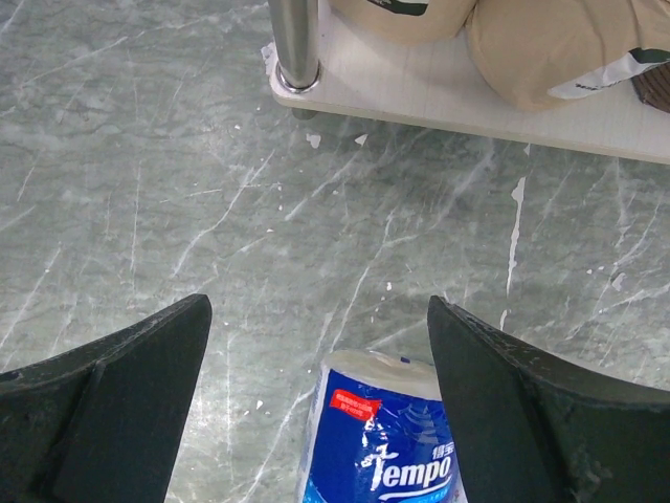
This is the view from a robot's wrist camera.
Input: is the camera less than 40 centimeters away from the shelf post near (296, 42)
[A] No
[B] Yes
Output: [B] Yes
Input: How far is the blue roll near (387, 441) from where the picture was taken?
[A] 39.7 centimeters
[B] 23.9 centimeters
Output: [B] 23.9 centimeters
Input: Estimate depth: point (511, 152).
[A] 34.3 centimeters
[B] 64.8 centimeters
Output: [A] 34.3 centimeters
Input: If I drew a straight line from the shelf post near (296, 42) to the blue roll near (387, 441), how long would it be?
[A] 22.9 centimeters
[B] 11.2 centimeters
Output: [A] 22.9 centimeters
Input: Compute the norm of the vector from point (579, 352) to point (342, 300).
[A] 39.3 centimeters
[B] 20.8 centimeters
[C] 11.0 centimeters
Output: [B] 20.8 centimeters
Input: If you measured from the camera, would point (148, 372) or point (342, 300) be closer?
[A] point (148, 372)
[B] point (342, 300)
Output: [A] point (148, 372)
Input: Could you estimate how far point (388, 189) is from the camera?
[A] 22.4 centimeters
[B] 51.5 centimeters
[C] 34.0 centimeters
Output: [C] 34.0 centimeters
